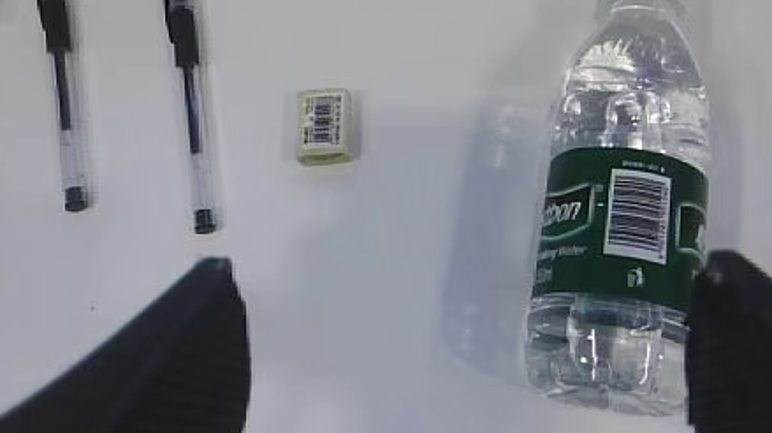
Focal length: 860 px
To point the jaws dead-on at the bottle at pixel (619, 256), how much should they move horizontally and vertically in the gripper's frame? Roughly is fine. right by 2 in and down by 4 in
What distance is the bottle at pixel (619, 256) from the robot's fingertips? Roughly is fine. approximately 7 in
